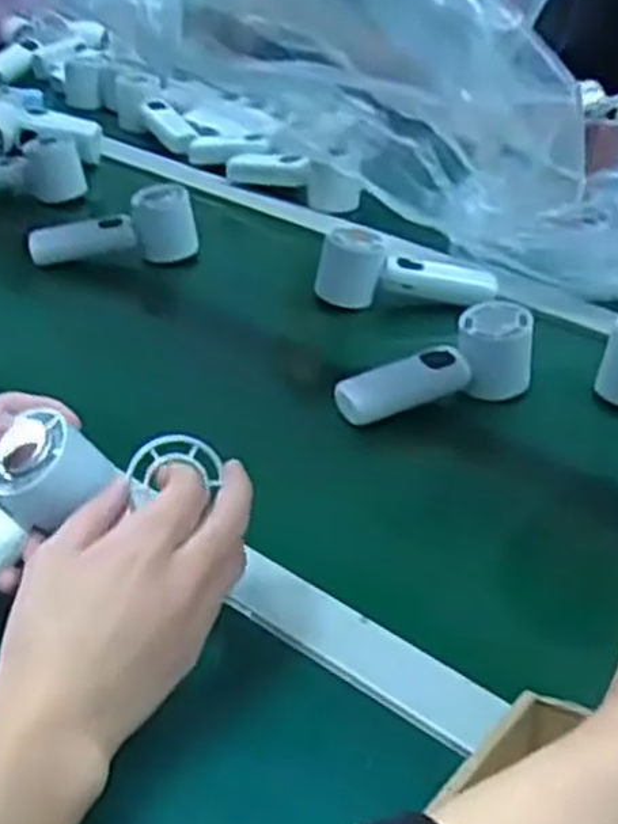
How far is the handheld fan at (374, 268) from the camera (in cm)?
84.3
